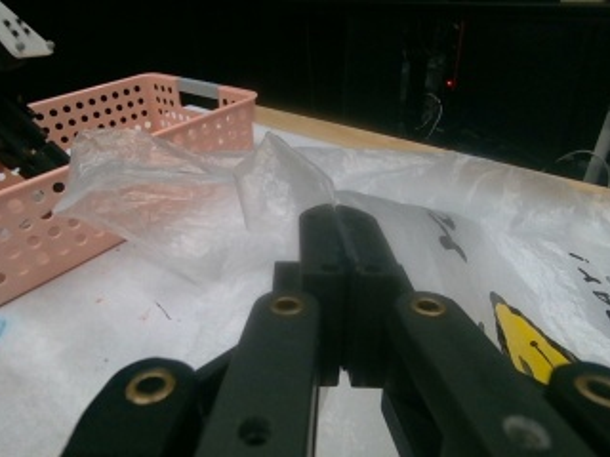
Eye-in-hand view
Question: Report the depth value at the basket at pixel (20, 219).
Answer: roughly 282 millimeters

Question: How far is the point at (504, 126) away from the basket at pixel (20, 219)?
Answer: roughly 1785 millimeters

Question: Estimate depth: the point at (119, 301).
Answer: roughly 293 millimeters

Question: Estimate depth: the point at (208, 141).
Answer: roughly 388 millimeters

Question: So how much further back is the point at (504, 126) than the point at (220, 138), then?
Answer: roughly 1299 millimeters

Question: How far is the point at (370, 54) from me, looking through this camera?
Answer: roughly 1523 millimeters

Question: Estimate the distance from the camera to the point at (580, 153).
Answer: roughly 1476 millimeters

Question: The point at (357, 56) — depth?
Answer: roughly 1495 millimeters

